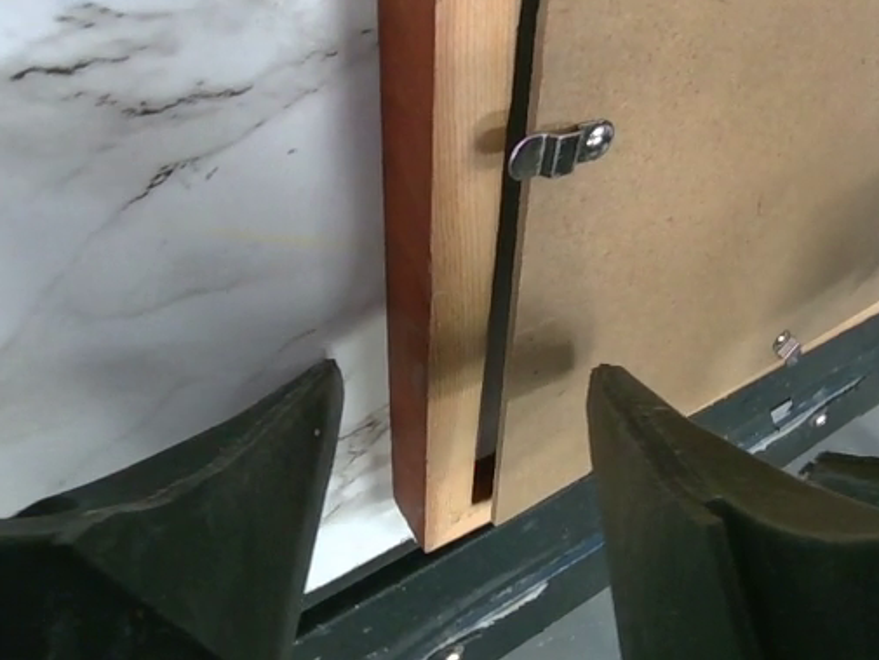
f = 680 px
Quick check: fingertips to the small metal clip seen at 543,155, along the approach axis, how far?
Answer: 1.1 centimeters.
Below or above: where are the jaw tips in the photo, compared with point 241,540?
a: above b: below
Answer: a: above
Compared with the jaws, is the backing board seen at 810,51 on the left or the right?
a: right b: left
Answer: a: right
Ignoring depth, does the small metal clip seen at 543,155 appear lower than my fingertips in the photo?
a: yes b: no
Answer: b: no
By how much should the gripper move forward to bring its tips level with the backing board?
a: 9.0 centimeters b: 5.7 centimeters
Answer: b: 5.7 centimeters
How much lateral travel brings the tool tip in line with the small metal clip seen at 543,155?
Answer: Right by 1.5 centimeters.
